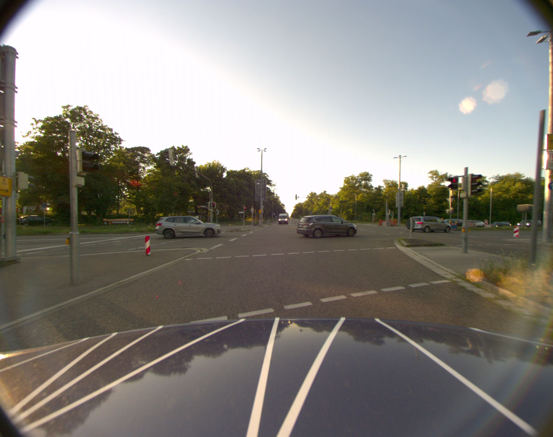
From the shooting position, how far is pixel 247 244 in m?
11.7

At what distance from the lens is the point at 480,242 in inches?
509

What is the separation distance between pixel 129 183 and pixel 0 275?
58.0 m

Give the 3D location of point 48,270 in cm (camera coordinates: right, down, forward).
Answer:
(-744, 160, 630)

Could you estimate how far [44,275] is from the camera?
576 centimetres

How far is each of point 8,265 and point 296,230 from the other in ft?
39.8

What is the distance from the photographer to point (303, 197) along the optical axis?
39019mm

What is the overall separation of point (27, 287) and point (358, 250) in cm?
1099

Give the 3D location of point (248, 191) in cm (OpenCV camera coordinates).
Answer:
(-864, -849, 5707)

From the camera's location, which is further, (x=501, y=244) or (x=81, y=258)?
(x=501, y=244)

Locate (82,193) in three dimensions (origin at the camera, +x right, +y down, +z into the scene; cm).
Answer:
(-2827, -387, 2816)

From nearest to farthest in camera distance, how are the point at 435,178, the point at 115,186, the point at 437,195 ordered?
the point at 115,186, the point at 437,195, the point at 435,178

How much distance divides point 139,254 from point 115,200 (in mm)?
29416

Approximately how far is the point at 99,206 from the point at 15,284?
32528mm

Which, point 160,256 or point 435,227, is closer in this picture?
point 160,256

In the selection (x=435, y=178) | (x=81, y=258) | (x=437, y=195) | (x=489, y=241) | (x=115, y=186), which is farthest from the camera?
(x=435, y=178)

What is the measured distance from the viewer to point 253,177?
230ft

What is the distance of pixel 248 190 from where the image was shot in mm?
60264

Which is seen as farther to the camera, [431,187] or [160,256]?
[431,187]

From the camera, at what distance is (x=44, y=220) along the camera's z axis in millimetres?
28339

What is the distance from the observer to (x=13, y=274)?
5757mm

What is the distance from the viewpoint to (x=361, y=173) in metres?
75.9

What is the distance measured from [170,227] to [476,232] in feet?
99.8
